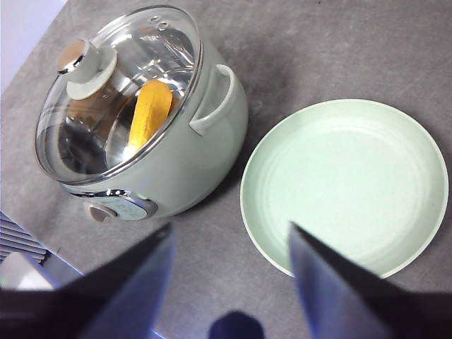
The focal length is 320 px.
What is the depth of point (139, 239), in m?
0.444
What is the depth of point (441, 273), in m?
0.273
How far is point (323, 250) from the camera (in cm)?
10.4
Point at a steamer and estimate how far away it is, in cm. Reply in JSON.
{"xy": [177, 141], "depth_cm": 31.6}
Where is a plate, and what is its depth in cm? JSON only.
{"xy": [346, 183], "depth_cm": 33.9}
